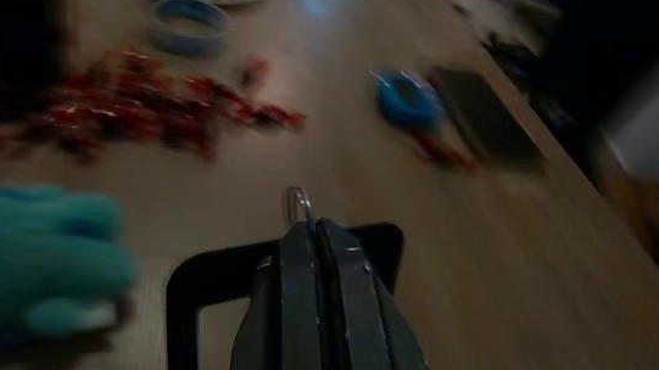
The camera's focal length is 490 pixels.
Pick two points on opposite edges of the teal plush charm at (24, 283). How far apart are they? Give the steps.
Real size ~ 8.0 cm
Edges: (24, 186), (24, 338)
Size in the image = 338 - 186 = 152 px
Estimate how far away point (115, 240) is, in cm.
26.8
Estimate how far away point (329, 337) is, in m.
0.075
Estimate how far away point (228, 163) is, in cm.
37.2
